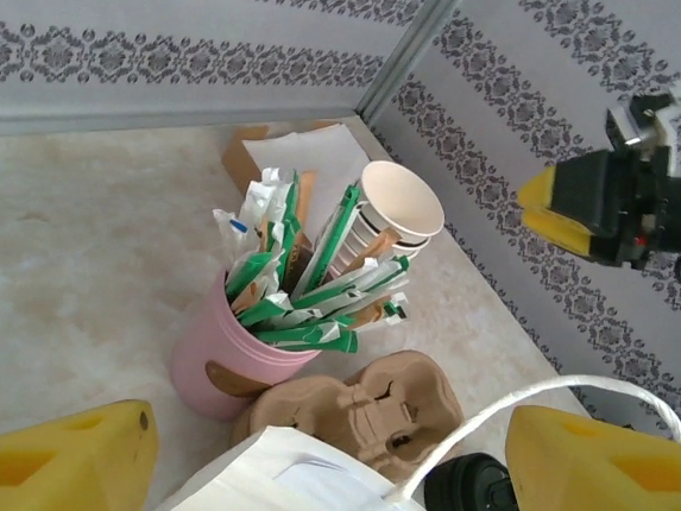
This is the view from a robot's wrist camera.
Say how far the surface at [579, 505] is from the surface at [327, 233]. Around 0.32 m.
Say the depth of the surface at [579, 505]. Around 0.07 m.
the surface at [159, 155] further from lens than the surface at [377, 363]
(Y/N) Y
Would the surface at [1, 231] be more than 0.9 m from the camera in this shot? (Y/N) N
